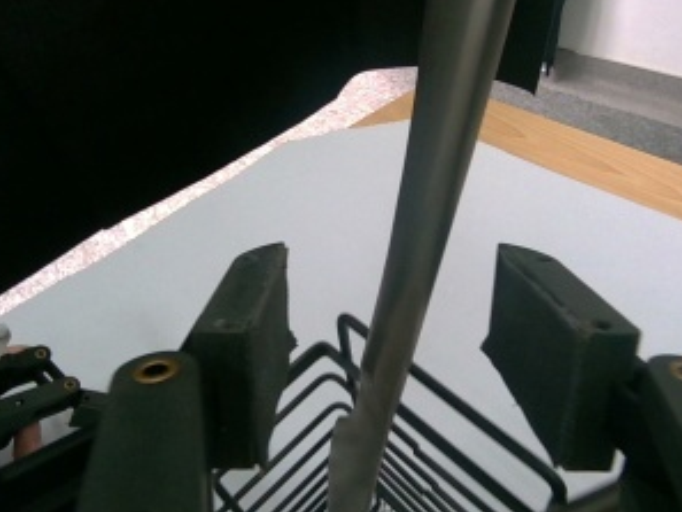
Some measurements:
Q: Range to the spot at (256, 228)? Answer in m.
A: The camera is 0.393 m from the spot at (256, 228).
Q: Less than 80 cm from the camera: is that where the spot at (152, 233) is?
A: Yes
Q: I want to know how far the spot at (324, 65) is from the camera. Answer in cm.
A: 137.1 cm from the camera.
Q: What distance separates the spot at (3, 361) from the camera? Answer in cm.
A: Looks like 24.2 cm.
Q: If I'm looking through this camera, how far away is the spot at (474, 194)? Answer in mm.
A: Close to 384 mm.
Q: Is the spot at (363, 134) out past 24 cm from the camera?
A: Yes
